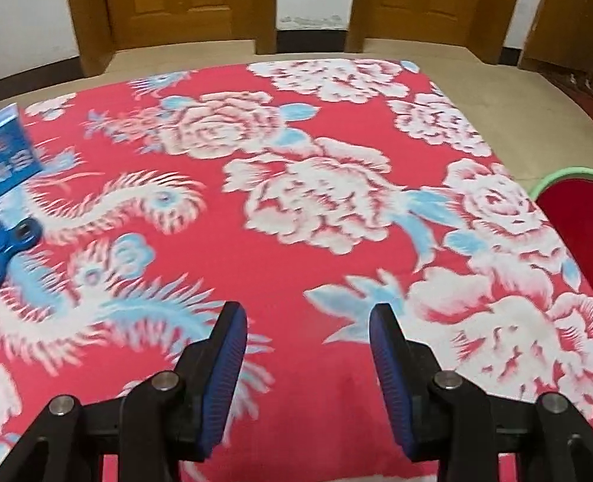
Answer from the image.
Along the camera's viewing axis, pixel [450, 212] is 261 millimeters out.
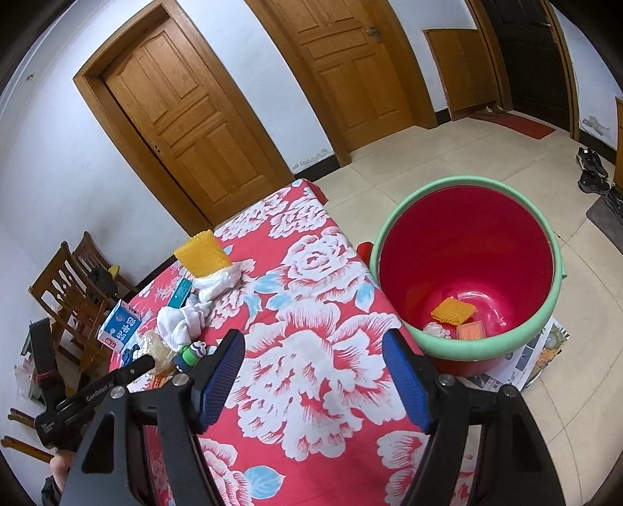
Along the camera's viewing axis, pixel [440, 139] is 1413 millimeters out.
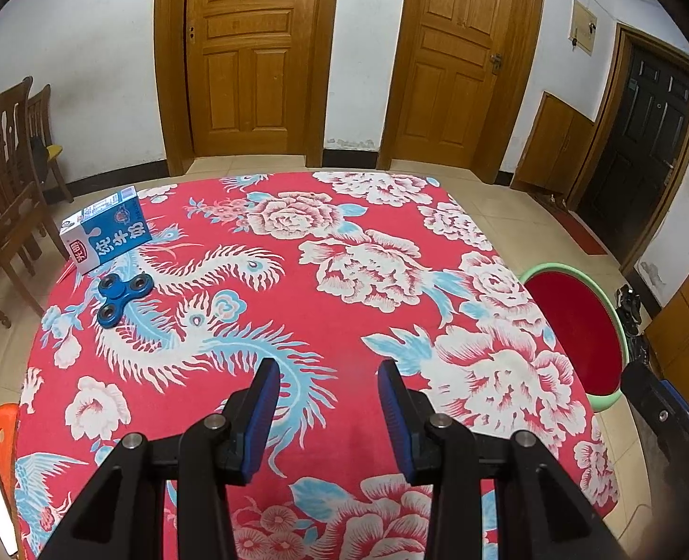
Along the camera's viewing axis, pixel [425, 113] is 1733 millimeters out.
